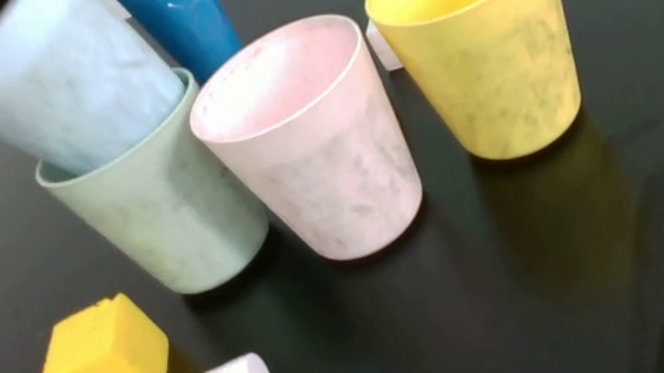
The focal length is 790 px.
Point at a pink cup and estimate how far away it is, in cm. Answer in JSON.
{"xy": [316, 136], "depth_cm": 27.9}
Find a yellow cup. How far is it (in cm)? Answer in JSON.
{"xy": [488, 37], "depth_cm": 28.5}
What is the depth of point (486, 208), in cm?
32.1
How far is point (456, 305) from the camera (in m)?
0.291
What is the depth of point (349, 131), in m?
0.286
